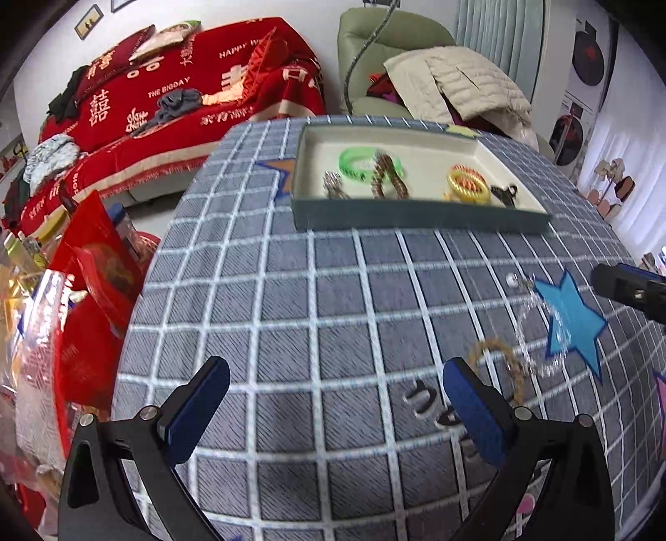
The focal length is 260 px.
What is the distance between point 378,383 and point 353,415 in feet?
0.083

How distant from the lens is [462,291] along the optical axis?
187 millimetres

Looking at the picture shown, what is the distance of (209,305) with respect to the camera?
0.177 m

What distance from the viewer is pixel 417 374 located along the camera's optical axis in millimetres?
149

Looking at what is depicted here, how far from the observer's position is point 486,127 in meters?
0.632

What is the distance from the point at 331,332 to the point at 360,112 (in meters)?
0.821

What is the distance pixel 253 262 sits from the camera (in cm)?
20.3

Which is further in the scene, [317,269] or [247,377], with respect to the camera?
[317,269]

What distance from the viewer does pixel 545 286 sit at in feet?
0.625

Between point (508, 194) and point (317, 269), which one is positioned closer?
point (317, 269)

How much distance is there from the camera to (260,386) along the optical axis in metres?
0.143

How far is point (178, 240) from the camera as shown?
22.0cm

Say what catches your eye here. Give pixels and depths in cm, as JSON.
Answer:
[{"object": "checked tablecloth", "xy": [333, 300], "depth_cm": 18.2}]

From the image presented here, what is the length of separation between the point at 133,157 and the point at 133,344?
3.970ft

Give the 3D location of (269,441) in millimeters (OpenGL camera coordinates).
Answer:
(-38, -89, -123)

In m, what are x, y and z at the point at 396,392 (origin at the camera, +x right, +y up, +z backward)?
(0.037, -0.064, -0.142)

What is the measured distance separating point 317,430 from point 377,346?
0.065 meters

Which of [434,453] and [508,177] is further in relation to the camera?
[508,177]
